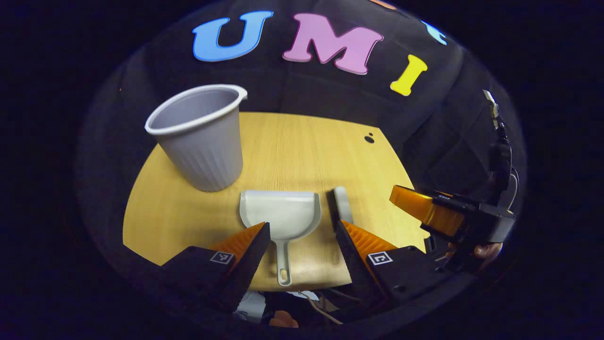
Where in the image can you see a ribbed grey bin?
(200,134)

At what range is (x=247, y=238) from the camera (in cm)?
11.1

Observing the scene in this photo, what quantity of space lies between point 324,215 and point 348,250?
0.844ft

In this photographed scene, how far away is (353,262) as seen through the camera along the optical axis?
91mm

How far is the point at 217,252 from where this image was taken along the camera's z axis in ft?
0.243

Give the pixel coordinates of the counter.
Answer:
(292, 146)

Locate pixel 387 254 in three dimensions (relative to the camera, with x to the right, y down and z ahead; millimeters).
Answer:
(54, 58, 72)

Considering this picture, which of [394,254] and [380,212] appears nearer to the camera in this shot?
[394,254]

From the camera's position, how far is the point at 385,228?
0.356 metres

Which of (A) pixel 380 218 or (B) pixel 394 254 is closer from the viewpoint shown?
(B) pixel 394 254

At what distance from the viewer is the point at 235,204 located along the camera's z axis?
0.335 metres

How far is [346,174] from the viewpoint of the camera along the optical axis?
17.82 inches

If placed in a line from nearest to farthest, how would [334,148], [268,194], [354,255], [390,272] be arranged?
1. [390,272]
2. [354,255]
3. [268,194]
4. [334,148]

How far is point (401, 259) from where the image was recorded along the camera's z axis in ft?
0.204

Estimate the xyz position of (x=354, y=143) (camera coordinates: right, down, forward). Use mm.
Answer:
(203, -133, 554)

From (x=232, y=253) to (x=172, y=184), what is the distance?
1.322 ft

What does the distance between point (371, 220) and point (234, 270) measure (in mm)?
389

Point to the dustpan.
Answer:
(280, 215)

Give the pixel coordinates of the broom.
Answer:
(342, 205)

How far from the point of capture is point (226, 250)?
86 mm

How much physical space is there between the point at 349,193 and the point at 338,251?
186 millimetres
